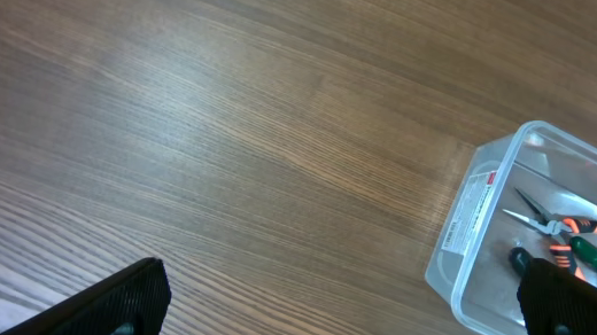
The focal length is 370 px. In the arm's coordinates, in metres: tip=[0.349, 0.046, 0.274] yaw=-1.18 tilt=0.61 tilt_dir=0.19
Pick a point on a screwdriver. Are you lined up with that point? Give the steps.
Screwdriver: pixel (584, 250)
Spot straight below the gripper: (306, 216)
Error right in the picture ≈ 0.303 m
Error up in the picture ≈ -0.035 m
Picture right, in the arm's axes = (cos(yaw), sin(yaw)) = (cos(-1.18), sin(-1.18)) = (0.381, -0.925)
Picture up, in the arm's axes = (-sin(yaw), cos(yaw)) = (0.925, 0.381)
Move = error right × picture right + error up × picture up = 0.303 × (0.381, -0.925) + (-0.035) × (0.925, 0.381) = (0.083, -0.294) m
New position = tip + move = (0.349, 0.046) + (0.083, -0.294) = (0.432, -0.248) m
Distance to move = √(0.083² + (-0.294)²) = 0.305 m
Lined up (within 0.02 m)? 0.305 ≥ 0.02, so no
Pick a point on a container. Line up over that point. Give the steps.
Container: pixel (582, 184)
Spot straight below the gripper: (306, 216)
Error right in the picture ≈ 0.305 m
Error up in the picture ≈ 0.038 m
Picture right, in the arm's axes = (cos(yaw), sin(yaw)) = (cos(-1.18), sin(-1.18)) = (0.381, -0.925)
Picture up, in the arm's axes = (-sin(yaw), cos(yaw)) = (0.925, 0.381)
Move = error right × picture right + error up × picture up = 0.305 × (0.381, -0.925) + 0.038 × (0.925, 0.381) = (0.151, -0.268) m
New position = tip + move = (0.349, 0.046) + (0.151, -0.268) = (0.500, -0.222) m
Distance to move = √(0.151² + (-0.268)²) = 0.308 m
Lined up before the move (within 0.02 m)? 0.308 ≥ 0.02, so no
